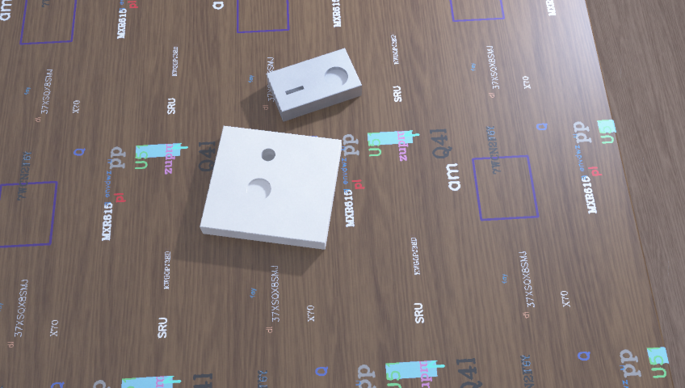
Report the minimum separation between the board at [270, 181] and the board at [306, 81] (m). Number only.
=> 0.02
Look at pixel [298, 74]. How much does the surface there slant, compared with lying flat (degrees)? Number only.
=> 0
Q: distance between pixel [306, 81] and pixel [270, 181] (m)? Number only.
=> 0.10
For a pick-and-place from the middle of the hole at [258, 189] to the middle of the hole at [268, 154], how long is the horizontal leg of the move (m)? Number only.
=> 0.03
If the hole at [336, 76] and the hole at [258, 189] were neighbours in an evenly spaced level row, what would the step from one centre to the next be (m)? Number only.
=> 0.13
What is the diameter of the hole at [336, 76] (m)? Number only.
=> 0.02
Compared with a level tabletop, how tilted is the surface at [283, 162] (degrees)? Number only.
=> 0
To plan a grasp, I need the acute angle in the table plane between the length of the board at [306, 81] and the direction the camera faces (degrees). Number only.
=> 71
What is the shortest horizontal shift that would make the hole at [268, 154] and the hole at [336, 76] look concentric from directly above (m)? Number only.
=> 0.10
